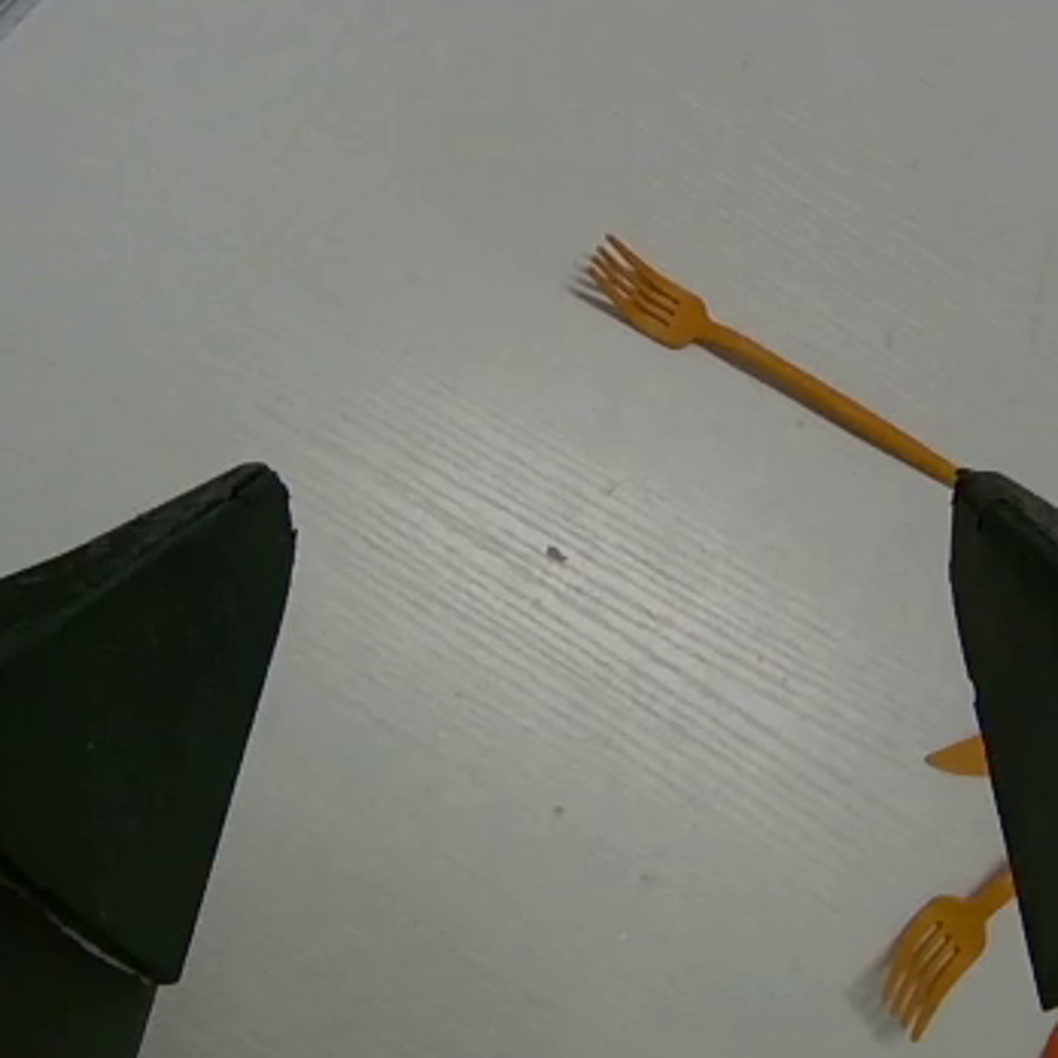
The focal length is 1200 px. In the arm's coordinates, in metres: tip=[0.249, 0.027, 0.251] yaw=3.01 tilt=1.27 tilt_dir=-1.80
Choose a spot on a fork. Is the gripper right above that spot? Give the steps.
Fork: at (940, 943)
Where the gripper would land: (411, 692)
Gap right in the picture ≈ 0.173 m
Gap up in the picture ≈ -0.074 m
Picture right, in the arm's axes = (cos(yaw), sin(yaw)) = (cos(3.01), sin(3.01)) = (-0.991, 0.131)
Picture up, in the arm's axes = (-sin(yaw), cos(yaw)) = (-0.131, -0.991)
Move = gap right × picture right + gap up × picture up = 0.173 × (-0.991, 0.131) + (-0.074) × (-0.131, -0.991) = (-0.162, 0.096) m
New position = tip + move = (0.249, 0.027) + (-0.162, 0.096) = (0.087, 0.123) m
Length of the move = √((-0.162)² + 0.096²) = 0.188 m
Lined up (within 0.02 m)? 0.188 ≥ 0.02, so no
